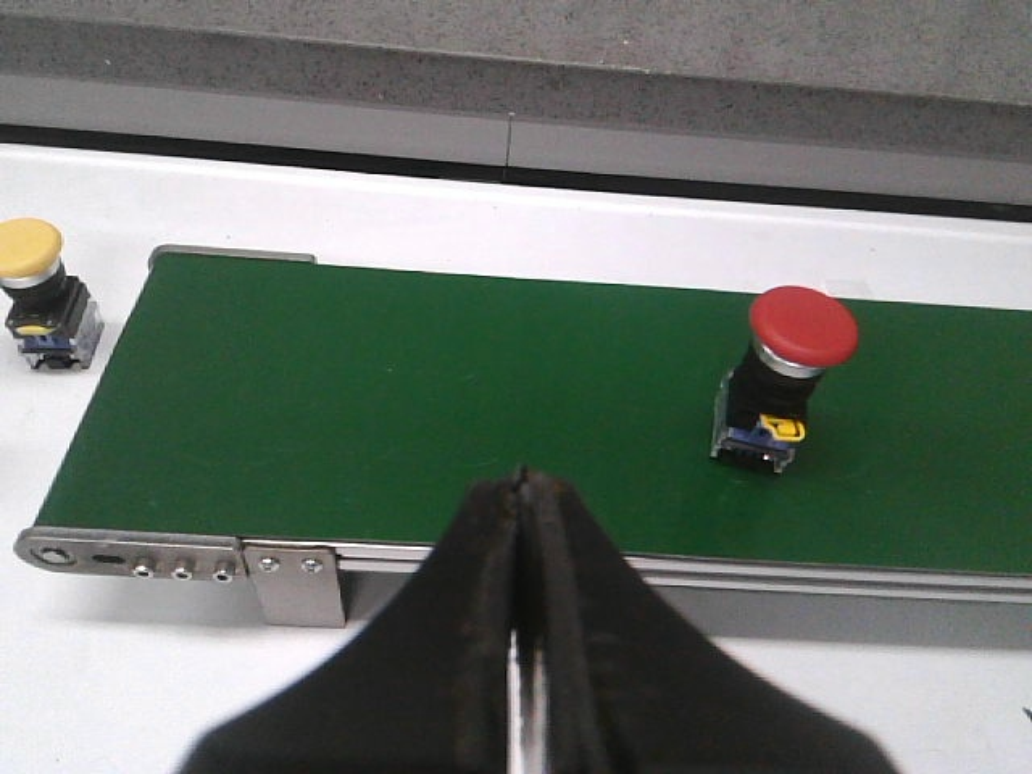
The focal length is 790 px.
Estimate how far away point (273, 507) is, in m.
0.299
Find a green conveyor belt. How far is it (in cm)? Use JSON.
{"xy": [281, 399], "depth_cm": 33.3}
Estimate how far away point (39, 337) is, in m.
0.394
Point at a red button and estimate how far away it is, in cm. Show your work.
Location: (803, 326)
Edges: (753, 303), (854, 349)
Size in the image = sqrt((854 - 753)**2 + (349 - 303)**2) = 111 px
Real size ~ 3.9 cm
Depth = focal length * real size / size in the image = 790 * 3.9 / 111 = 27.8 cm
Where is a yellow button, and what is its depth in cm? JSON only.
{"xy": [29, 242], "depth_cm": 37.1}
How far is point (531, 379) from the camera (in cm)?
35.1
